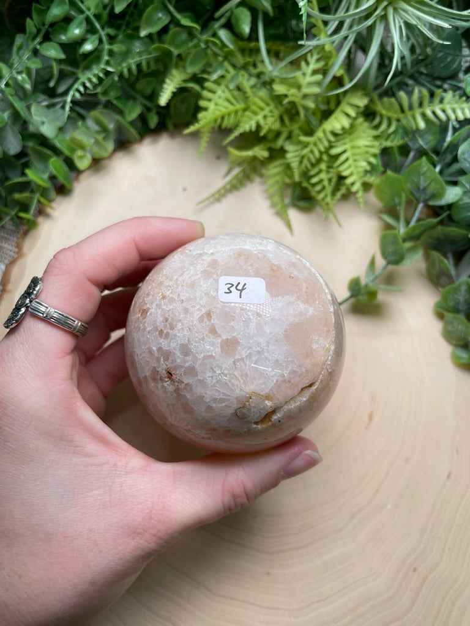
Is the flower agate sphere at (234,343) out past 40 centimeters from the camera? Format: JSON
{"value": false}
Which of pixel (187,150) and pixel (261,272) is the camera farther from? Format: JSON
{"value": "pixel (187,150)"}
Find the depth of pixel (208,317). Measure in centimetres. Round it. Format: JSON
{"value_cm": 25}
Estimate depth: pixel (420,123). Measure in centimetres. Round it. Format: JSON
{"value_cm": 31}
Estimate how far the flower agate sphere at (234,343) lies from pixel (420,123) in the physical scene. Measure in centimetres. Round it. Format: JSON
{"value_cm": 13}
